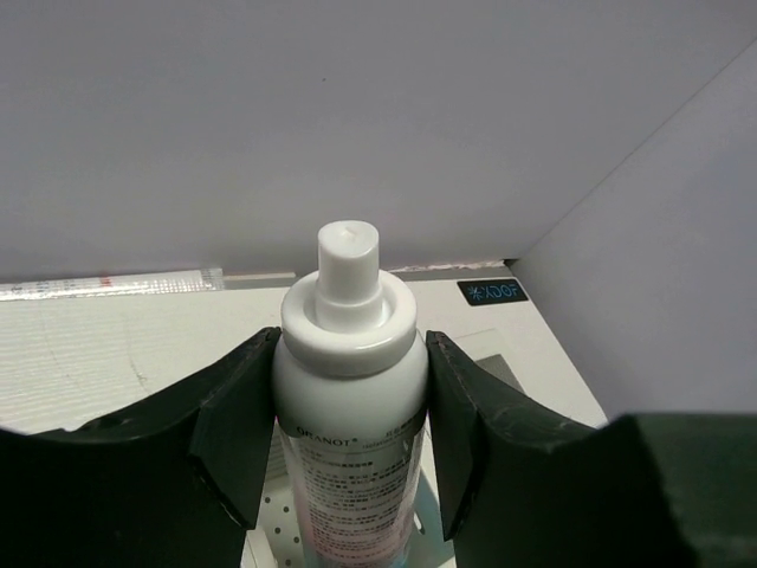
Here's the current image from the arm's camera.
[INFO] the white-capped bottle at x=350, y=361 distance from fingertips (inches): 1.7
